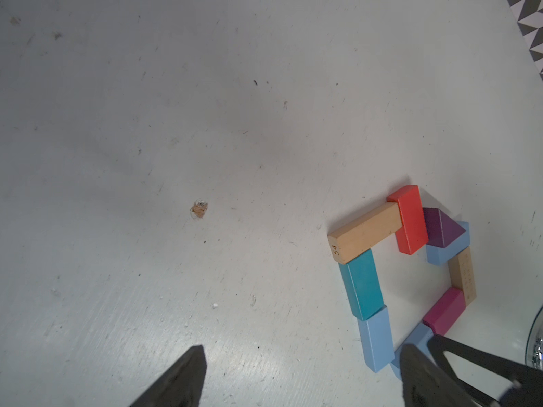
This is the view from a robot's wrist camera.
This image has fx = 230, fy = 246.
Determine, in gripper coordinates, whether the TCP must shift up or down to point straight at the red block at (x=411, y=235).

In the gripper frame, pointing straight at the red block at (x=411, y=235) requires the gripper to move down.

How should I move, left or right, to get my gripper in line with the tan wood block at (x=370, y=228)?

Pretty sure it's right.

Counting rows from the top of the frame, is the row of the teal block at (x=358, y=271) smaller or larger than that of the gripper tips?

The row number is smaller for the teal block at (x=358, y=271).

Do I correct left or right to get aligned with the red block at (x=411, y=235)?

Confirmed: right.

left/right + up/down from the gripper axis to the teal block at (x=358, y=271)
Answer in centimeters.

You'd move 6.8 cm to the right and 5.1 cm down.

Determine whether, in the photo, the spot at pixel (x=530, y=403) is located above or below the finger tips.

The spot at pixel (x=530, y=403) appears below the finger tips in the photo.

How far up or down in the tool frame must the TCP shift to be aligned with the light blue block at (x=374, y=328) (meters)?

Shift 0.111 m down.

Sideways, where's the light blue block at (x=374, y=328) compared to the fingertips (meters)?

0.090 m to the right, roughly.

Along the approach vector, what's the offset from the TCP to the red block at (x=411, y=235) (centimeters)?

About 14.1 cm along the axis.

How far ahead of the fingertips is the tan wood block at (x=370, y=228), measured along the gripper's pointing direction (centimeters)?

About 12.3 cm.

